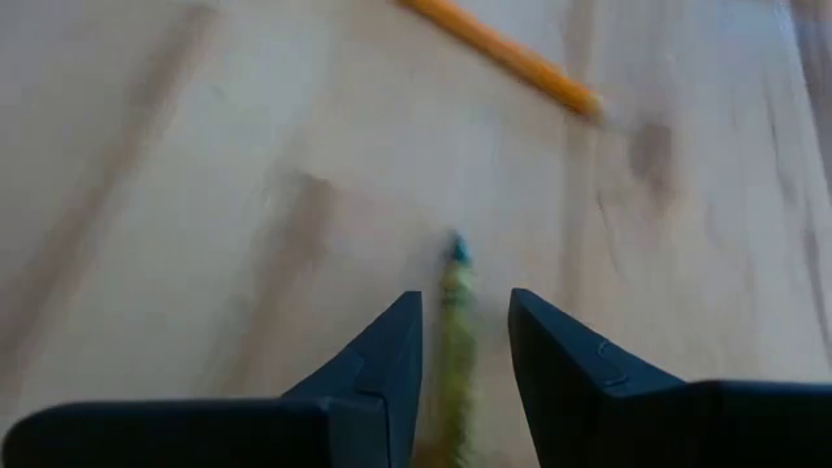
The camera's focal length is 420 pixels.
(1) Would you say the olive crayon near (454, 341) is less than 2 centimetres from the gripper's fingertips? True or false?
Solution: true
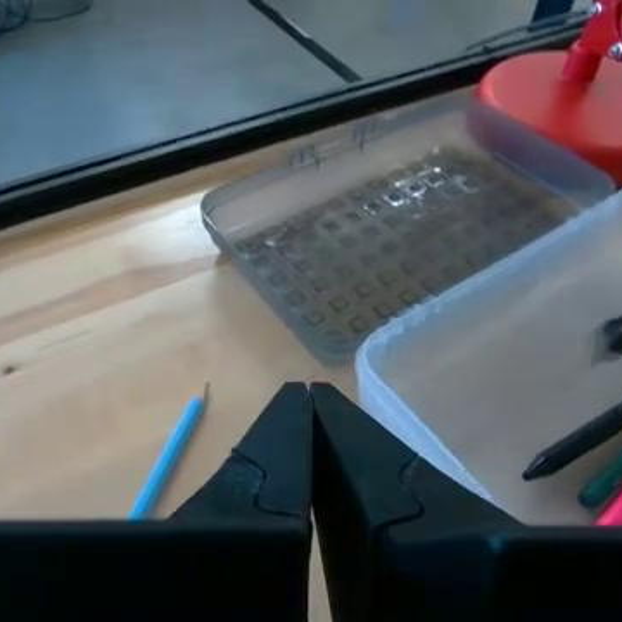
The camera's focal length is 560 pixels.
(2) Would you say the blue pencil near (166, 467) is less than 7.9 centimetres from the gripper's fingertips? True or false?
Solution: false
